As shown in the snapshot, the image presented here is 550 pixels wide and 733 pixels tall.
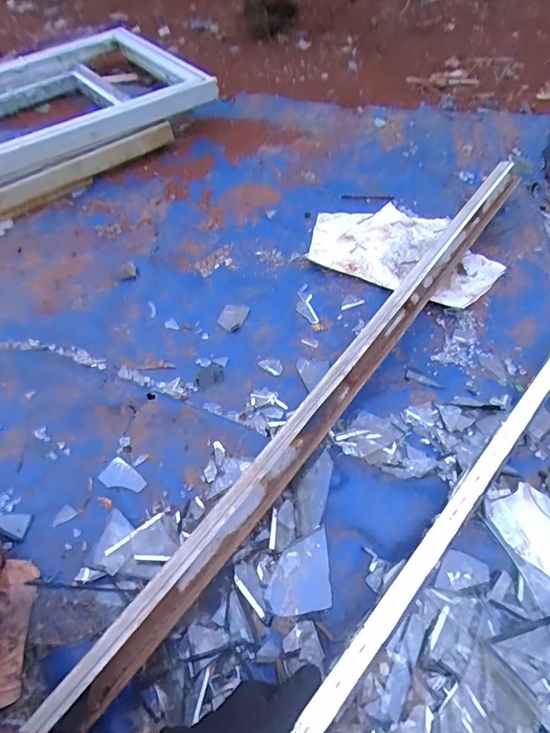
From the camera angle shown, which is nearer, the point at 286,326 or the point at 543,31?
the point at 286,326

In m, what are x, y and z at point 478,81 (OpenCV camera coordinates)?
(0.478, -0.668, 1.011)

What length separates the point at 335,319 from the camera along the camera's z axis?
624mm

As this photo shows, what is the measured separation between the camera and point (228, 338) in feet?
2.022

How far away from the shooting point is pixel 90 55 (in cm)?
107.9

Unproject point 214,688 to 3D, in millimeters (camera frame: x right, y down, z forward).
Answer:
(-54, 288, 385)

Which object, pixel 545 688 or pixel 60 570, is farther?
pixel 60 570

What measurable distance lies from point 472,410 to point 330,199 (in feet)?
1.519

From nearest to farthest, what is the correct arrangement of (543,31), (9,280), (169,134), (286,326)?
(286,326) → (9,280) → (169,134) → (543,31)

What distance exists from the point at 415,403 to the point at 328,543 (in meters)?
0.205

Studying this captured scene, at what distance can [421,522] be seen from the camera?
0.444 meters

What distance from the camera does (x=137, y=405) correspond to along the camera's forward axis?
21.74 inches

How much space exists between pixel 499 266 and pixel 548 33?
969 mm

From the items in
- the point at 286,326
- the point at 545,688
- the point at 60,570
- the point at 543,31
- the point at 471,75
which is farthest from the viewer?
the point at 543,31

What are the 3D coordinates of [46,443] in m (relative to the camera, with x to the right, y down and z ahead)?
(-0.287, 0.097, 0.542)

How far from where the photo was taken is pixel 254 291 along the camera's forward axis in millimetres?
669

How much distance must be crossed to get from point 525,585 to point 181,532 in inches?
13.43

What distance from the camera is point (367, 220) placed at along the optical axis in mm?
734

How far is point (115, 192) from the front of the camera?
2.712ft

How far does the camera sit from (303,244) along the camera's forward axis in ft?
2.390

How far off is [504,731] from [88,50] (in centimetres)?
144.8

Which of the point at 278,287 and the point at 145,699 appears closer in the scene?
the point at 145,699

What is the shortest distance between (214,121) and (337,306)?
0.562 m
